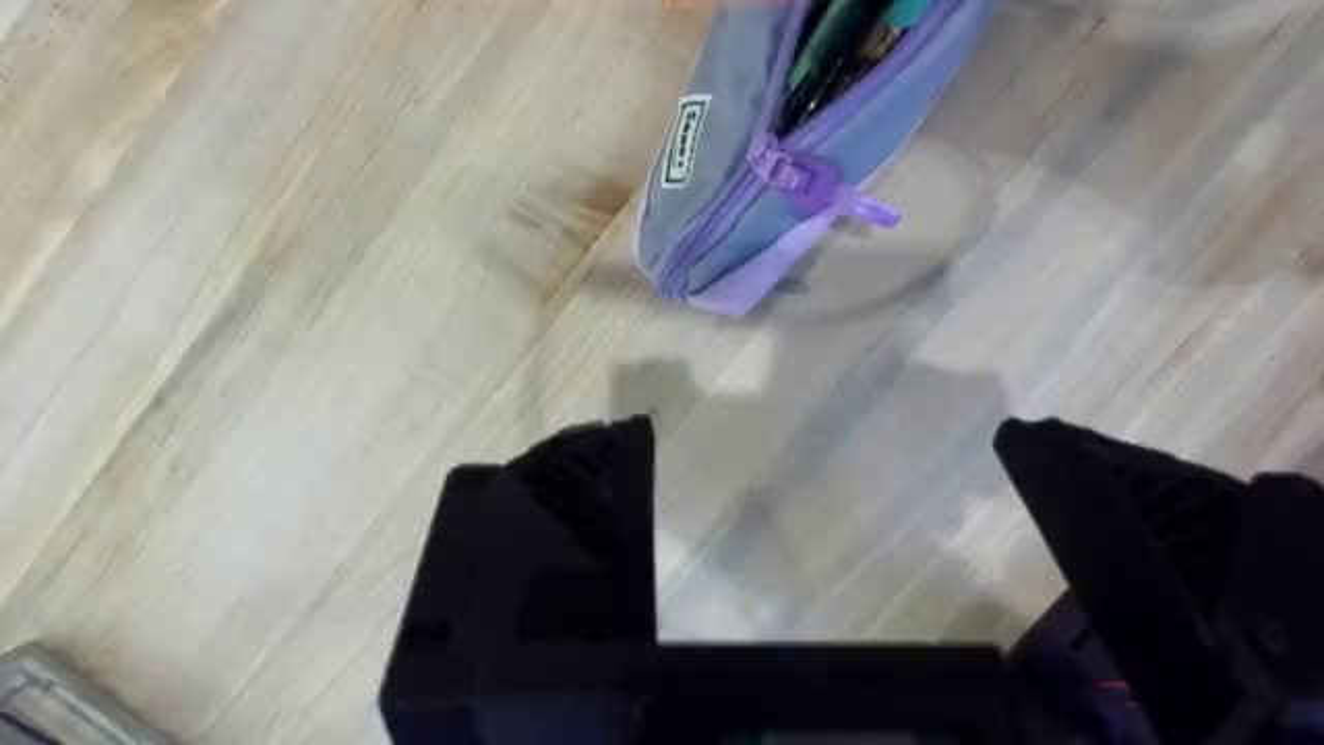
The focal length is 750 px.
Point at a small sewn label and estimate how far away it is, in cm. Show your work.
Position in the image: (683, 147)
Opposite edges: (672, 187), (696, 95)
Size in pixels = sqrt((696 - 672)^2 + (187 - 95)^2) = 95 px
Real size: about 3.9 cm
Depth = focal length * real size / size in pixels = 750 * 3.9 / 95 = 30.8 cm
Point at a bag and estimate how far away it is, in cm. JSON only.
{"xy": [751, 189], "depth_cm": 28.6}
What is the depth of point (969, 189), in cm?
36.1
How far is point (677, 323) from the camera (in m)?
0.38
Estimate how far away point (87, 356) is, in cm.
41.4
